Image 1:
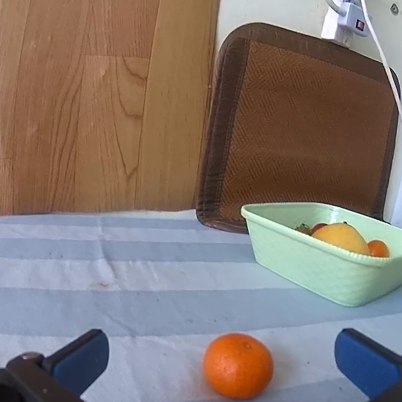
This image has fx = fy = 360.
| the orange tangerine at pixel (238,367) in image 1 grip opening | 1.5 in |
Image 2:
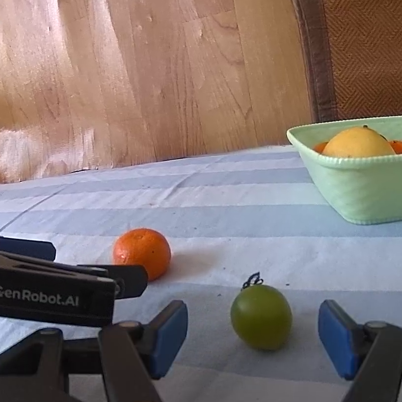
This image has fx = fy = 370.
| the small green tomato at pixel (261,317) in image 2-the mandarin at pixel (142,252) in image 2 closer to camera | the small green tomato |
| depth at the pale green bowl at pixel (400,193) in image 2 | 9.5 in |
